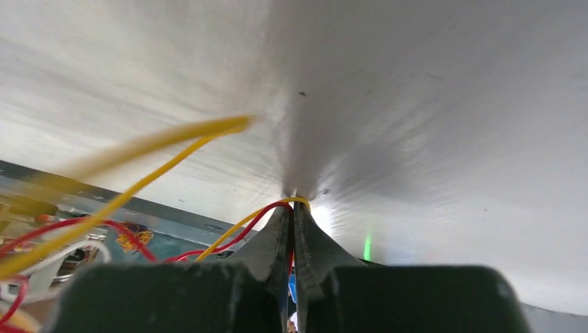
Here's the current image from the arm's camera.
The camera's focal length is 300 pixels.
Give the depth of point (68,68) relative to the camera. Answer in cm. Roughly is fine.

About 8 centimetres

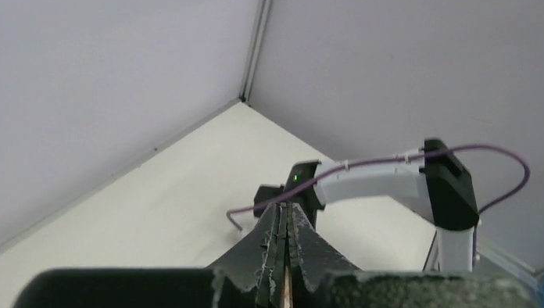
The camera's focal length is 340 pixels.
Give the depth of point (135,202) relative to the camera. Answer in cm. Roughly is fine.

About 76 centimetres

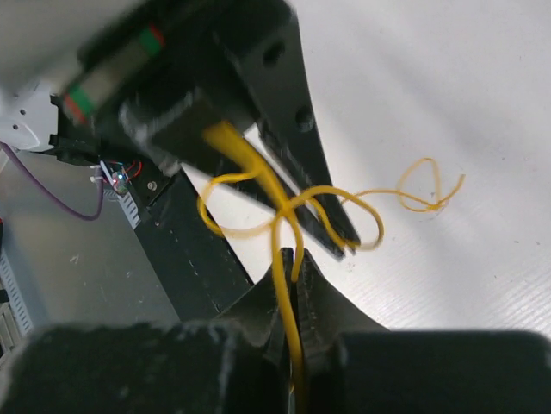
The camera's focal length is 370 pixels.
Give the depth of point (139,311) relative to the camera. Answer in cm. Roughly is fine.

About 57 centimetres

